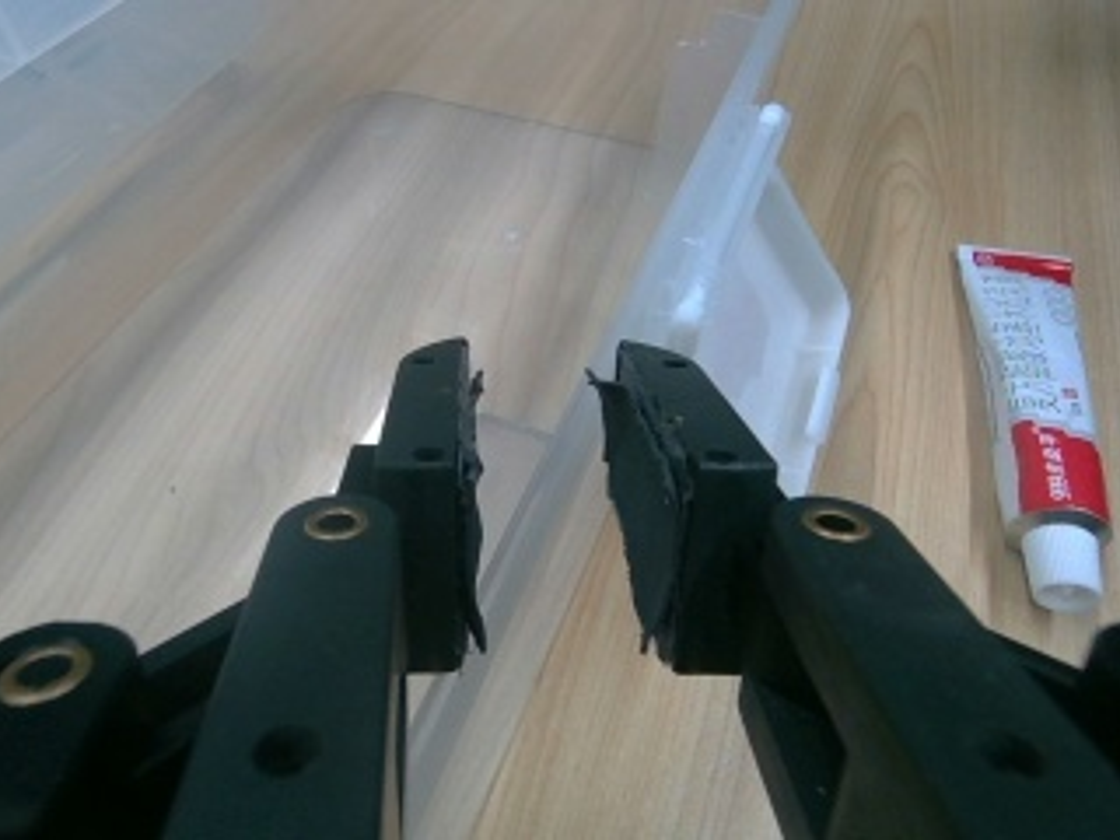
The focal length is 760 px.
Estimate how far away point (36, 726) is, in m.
0.055
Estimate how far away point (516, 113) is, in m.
0.326
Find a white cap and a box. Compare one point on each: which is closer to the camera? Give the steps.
White cap: at (1058, 547), depth: about 17.9 cm
Box: at (85, 320), depth: about 25.9 cm
Comparison: 17.9 < 25.9
Closer: white cap
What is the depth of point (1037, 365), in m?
0.213
